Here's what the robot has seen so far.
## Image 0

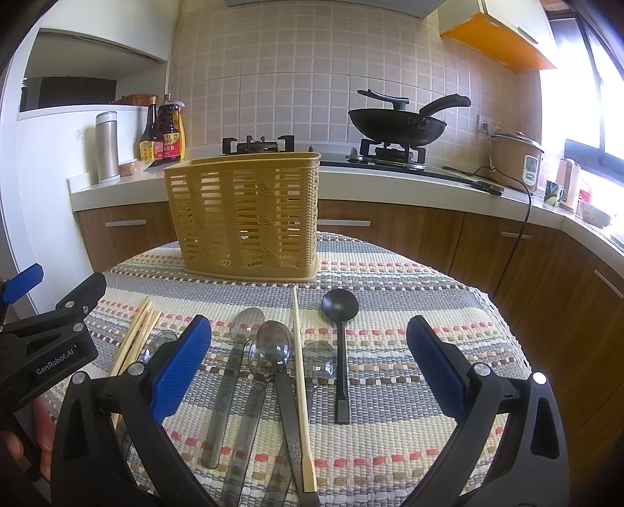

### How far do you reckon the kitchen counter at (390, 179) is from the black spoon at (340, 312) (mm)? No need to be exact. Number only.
279

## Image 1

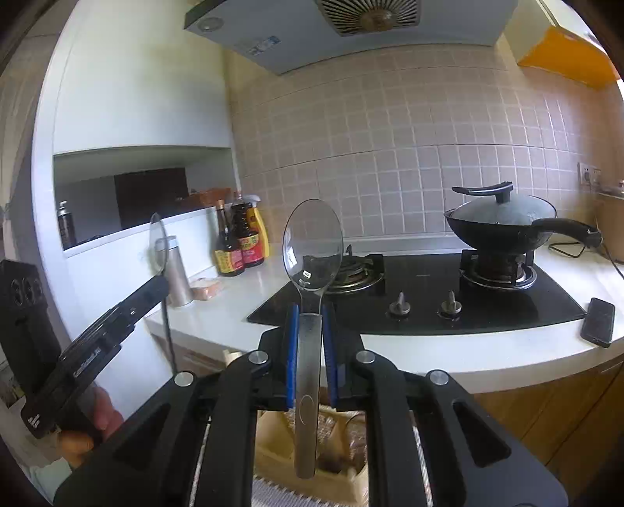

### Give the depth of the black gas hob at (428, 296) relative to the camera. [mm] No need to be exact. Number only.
457

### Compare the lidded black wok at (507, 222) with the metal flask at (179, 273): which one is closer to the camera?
lidded black wok

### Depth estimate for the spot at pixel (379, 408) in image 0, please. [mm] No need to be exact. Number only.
148

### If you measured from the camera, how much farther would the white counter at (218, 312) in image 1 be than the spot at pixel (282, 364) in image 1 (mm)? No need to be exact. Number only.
474

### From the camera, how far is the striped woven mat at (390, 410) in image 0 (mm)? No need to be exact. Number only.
146

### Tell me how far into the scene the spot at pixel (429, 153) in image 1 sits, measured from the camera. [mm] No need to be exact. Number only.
686

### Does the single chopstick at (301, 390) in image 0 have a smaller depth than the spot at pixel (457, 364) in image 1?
Yes.

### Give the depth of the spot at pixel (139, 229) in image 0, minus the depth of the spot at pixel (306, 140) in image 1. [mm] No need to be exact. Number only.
-385

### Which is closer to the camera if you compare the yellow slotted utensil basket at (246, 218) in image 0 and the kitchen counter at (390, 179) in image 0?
yellow slotted utensil basket

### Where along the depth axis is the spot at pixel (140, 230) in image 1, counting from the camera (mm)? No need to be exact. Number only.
571

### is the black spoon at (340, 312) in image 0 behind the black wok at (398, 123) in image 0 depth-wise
No.

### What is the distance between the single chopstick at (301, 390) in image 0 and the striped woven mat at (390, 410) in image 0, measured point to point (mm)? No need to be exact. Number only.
70

